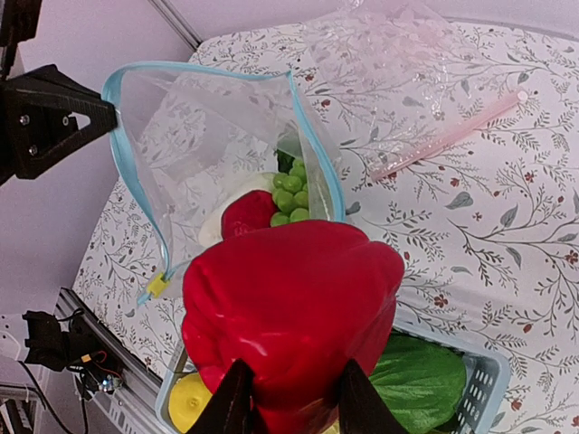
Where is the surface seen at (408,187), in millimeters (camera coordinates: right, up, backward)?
(139, 32, -347)

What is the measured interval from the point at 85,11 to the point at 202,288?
29.33 inches

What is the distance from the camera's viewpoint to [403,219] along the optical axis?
335 millimetres

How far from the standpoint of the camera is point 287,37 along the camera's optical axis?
1.845 feet

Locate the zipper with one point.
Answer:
[204, 66]

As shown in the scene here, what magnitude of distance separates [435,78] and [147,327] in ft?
1.887

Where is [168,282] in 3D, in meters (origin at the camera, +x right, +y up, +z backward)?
(-0.074, -0.041, -0.174)

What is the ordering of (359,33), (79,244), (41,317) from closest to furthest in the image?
(41,317) < (359,33) < (79,244)

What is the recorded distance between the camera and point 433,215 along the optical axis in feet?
1.054

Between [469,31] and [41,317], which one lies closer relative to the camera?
[41,317]

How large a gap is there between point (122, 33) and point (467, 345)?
84.5cm

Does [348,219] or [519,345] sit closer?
[519,345]

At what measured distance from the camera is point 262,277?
0.307 ft

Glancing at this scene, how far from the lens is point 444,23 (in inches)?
16.38

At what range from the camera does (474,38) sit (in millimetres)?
383

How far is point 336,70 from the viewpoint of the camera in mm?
468

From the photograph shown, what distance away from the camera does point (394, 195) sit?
1.148 feet

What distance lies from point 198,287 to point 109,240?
1.862ft
